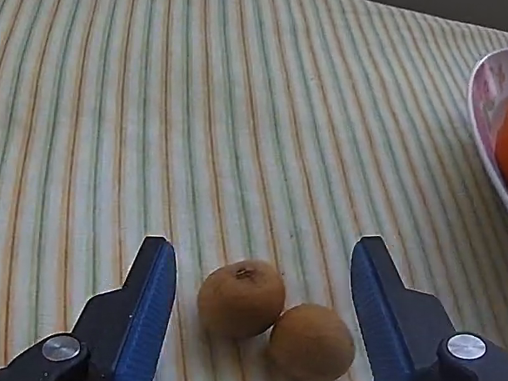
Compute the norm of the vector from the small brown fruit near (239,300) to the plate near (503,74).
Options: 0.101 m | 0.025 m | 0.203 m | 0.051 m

0.203 m

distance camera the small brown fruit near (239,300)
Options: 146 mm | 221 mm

146 mm

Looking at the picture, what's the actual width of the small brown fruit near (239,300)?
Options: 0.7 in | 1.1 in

1.1 in

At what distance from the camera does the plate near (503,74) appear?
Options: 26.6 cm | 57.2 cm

26.6 cm

